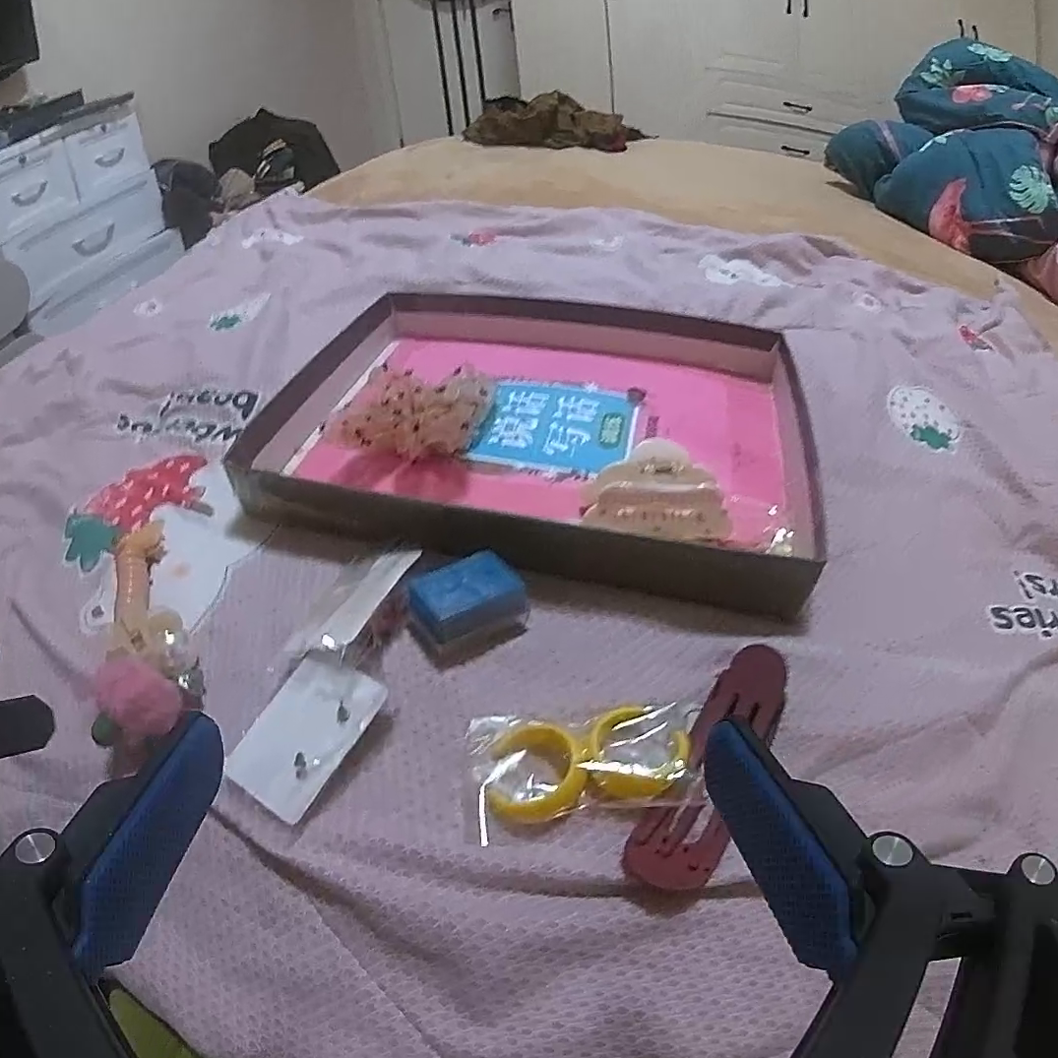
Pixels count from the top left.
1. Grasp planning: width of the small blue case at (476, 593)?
about 31 millimeters
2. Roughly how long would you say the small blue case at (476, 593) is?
about 46 millimeters
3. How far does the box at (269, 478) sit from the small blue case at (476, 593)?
about 129 millimeters
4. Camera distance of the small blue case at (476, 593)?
about 244 millimeters
